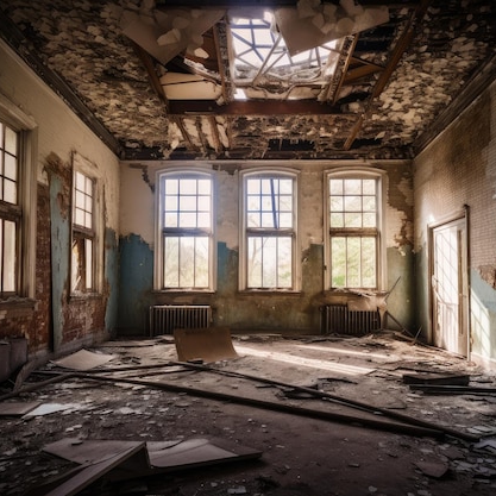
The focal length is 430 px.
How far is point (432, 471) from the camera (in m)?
2.335
